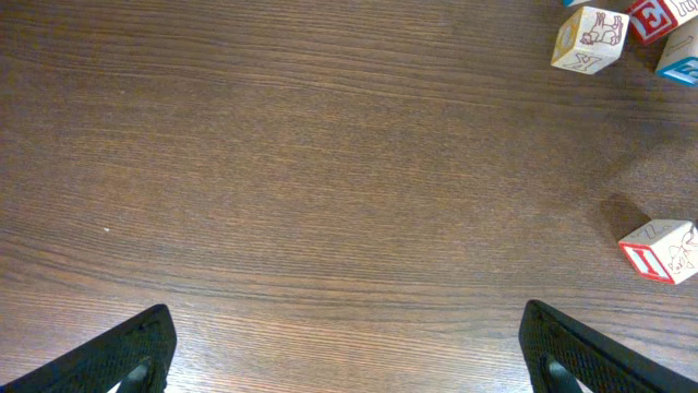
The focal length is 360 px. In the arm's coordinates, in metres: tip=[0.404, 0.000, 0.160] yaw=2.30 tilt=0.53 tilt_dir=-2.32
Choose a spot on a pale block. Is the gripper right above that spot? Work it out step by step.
Pale block: pixel (660, 246)
Going straight down, the gripper lands at: (361, 258)
Error right in the image ~ 0.196 m
Error up in the image ~ 0.014 m
Image right, in the arm's axes = (cos(yaw), sin(yaw)) = (cos(2.30), sin(2.30)) = (-0.666, 0.746)
Image up, in the arm's axes = (-sin(yaw), cos(yaw)) = (-0.746, -0.666)
Move = error right * image right + error up * image up = 0.196 * (-0.666, 0.746) + 0.014 * (-0.746, -0.666) = (-0.141, 0.137) m
New position = tip + move = (0.404, 0.000) + (-0.141, 0.137) = (0.263, 0.137) m
Length of the move = sqrt((-0.141)**2 + 0.137**2) = 0.197 m
Lined up (within 0.02 m)? 0.197 >= 0.02, so no
